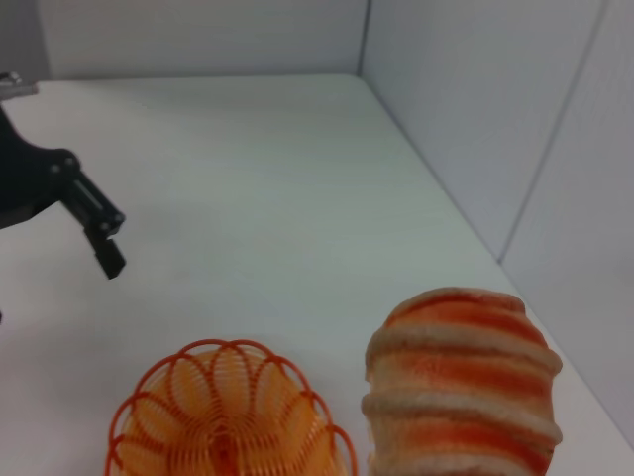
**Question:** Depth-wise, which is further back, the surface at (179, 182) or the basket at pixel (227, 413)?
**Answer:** surface at (179, 182)

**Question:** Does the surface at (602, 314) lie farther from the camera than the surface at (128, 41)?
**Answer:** no

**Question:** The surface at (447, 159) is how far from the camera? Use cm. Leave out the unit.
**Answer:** 61.2

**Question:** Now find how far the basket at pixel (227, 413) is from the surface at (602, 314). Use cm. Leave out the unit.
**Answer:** 26.9

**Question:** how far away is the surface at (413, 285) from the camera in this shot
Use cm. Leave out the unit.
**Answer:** 52.4

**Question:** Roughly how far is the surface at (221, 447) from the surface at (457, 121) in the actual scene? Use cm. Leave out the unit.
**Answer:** 37.3

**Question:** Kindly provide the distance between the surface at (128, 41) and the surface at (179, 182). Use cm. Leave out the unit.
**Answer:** 22.7

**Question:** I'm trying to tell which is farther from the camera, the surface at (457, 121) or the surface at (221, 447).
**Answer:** surface at (457, 121)

